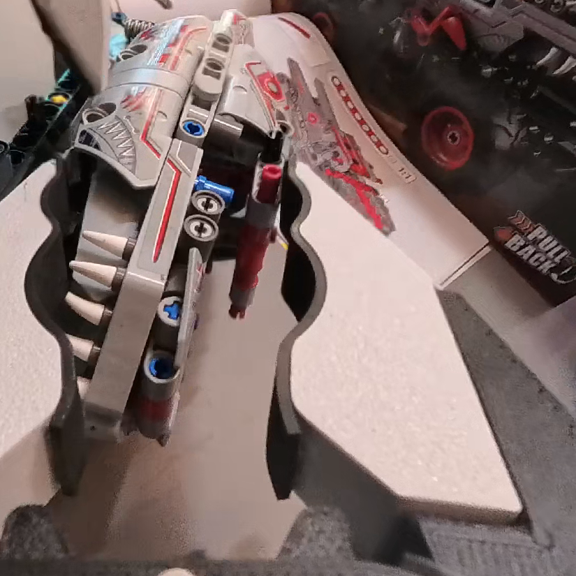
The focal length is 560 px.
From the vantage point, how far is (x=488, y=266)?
319 millimetres

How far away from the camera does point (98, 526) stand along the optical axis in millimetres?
152

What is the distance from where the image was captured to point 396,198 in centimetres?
31.0

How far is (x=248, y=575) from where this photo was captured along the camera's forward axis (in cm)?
5.6

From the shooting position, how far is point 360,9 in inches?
12.39

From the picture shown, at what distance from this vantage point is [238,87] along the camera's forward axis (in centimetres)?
15.3

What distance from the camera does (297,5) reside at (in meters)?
0.34
